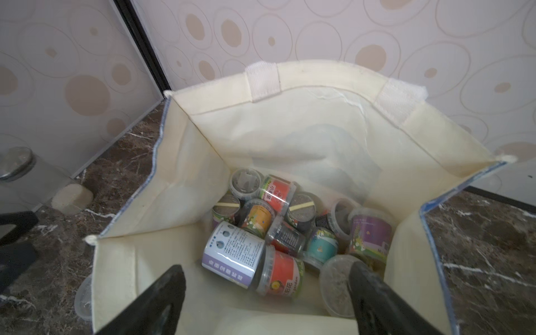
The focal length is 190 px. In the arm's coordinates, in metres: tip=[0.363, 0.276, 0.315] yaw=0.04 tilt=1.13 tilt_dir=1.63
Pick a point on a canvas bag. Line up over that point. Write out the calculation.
Canvas bag: pixel (337, 128)
Spot straight below the gripper: (274, 310)
Gap right in the picture: about 0.099 m
Gap up in the picture: about 0.191 m
Picture right, in the arm's axes = (cos(yaw), sin(yaw)) = (cos(0.04), sin(0.04)) = (0.999, 0.040)
Picture up, in the arm's axes = (-sin(yaw), cos(yaw)) = (-0.040, 0.999)
Move = gap right * picture right + gap up * picture up = 0.099 * (0.999, 0.040) + 0.191 * (-0.040, 0.999) = (0.091, 0.195) m
New position = tip + move = (0.363, 0.276) + (0.091, 0.195) = (0.454, 0.471) m
Length of the move = sqrt(0.091^2 + 0.195^2) = 0.215 m
Lined up already (within 0.02 m)? 0.215 >= 0.02, so no
